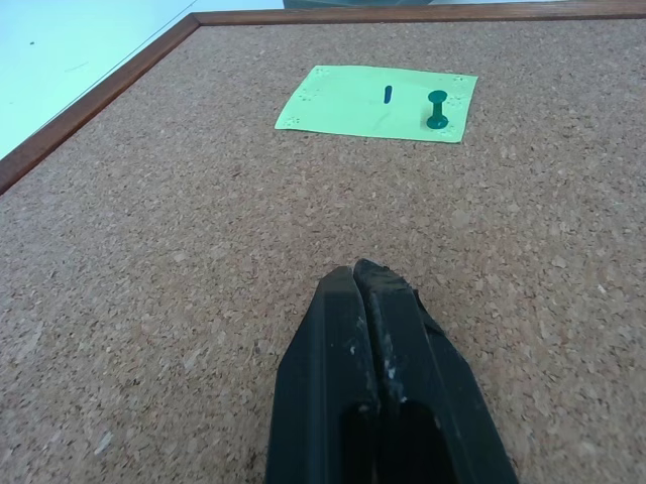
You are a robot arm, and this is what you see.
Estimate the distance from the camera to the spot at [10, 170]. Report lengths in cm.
17.0 centimeters
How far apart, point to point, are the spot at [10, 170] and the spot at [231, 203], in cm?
11.1 centimeters
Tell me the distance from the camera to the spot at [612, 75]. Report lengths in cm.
15.6 centimeters
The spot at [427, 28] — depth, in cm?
20.6 centimeters
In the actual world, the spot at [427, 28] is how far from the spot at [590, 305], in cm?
17.1 centimeters
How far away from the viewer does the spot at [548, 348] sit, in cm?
9.1 centimeters
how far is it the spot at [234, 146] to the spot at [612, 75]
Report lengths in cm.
15.5 centimeters
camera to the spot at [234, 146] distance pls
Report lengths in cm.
15.9 centimeters
